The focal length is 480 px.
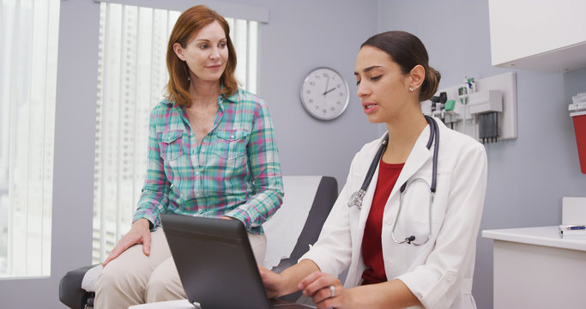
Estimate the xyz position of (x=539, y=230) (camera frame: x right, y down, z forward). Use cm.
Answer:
(89, 27, 172)

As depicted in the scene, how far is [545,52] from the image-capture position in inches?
69.0

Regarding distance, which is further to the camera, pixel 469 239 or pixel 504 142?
pixel 504 142

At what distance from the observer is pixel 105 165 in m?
2.89

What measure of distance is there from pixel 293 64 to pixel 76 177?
158 cm

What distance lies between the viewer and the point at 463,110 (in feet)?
8.26

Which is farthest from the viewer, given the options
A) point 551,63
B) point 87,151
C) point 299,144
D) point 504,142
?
point 299,144

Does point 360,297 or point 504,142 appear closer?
point 360,297

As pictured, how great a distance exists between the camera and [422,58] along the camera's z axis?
1.22 m

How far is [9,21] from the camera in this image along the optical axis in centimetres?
272

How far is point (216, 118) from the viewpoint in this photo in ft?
5.18

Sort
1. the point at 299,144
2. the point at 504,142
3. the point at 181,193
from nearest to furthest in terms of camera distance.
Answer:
the point at 181,193 < the point at 504,142 < the point at 299,144

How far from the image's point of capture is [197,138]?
158cm

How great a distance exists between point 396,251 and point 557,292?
67 cm

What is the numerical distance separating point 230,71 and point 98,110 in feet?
5.12

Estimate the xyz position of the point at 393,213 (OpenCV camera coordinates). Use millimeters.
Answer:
(241, 141, 1145)

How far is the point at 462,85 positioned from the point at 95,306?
206 cm

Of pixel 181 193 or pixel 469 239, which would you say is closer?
pixel 469 239

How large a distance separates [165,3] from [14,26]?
2.87 feet

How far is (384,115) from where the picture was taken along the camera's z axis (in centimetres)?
120

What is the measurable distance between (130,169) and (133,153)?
10 centimetres

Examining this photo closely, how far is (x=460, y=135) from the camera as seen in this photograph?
118 centimetres

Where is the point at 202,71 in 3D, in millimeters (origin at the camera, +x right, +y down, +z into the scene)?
(-299, -273, 1570)
